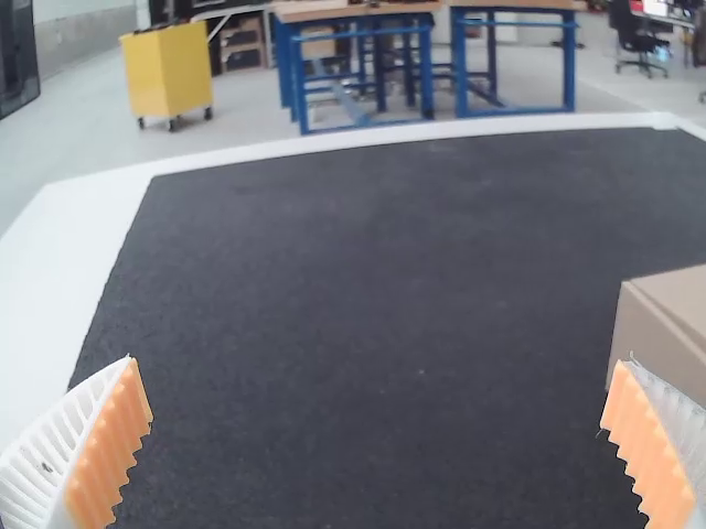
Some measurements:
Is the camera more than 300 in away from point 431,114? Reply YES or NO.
NO.
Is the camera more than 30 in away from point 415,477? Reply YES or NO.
NO.
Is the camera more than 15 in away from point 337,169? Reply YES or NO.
YES.
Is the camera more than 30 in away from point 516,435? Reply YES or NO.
NO.
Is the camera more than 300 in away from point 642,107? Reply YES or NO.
NO.
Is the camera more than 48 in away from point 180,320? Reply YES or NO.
NO.
